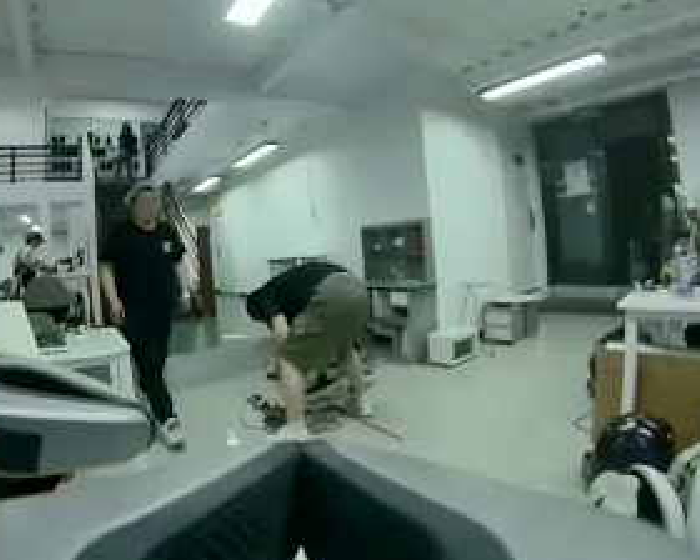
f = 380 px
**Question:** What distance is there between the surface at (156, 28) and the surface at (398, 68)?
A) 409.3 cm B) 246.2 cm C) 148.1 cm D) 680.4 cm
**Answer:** B

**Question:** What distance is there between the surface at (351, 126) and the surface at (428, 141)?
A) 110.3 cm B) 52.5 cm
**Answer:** A

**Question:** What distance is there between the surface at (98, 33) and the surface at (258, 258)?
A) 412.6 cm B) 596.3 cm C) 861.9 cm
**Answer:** A

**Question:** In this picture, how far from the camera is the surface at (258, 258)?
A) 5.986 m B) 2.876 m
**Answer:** A

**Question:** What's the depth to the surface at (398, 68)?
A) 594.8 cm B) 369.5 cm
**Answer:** B

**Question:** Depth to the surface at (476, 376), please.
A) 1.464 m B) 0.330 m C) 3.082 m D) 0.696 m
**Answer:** C

